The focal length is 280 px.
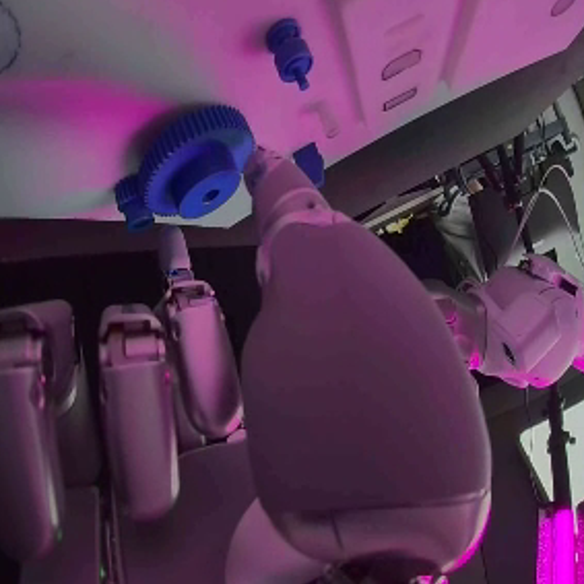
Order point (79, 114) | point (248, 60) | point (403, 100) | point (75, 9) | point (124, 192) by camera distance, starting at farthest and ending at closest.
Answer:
point (403, 100), point (124, 192), point (248, 60), point (79, 114), point (75, 9)

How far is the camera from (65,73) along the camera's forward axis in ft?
0.184

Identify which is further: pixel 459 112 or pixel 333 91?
pixel 459 112

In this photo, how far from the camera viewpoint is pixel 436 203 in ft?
4.585

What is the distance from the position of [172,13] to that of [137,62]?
0.064 feet

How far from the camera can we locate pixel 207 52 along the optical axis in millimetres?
82

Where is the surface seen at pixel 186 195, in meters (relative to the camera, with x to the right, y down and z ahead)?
(-0.047, -0.035, 0.117)

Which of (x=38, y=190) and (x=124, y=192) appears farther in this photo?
(x=124, y=192)

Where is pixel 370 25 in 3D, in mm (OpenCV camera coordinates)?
(34, -83, 90)

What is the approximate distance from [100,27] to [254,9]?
50 mm

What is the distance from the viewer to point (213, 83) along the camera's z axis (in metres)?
0.098

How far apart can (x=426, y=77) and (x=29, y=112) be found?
0.656ft

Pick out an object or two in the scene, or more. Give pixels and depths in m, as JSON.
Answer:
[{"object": "small blue peg", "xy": [289, 50], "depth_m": 0.085}, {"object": "gear", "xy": [192, 166], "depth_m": 0.114}]

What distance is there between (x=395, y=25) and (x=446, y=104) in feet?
0.522

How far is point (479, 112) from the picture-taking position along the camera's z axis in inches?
10.16

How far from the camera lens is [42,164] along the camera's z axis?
0.081m

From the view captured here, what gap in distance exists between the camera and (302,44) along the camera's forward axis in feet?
0.278

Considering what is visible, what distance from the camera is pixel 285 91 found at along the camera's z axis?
0.407ft
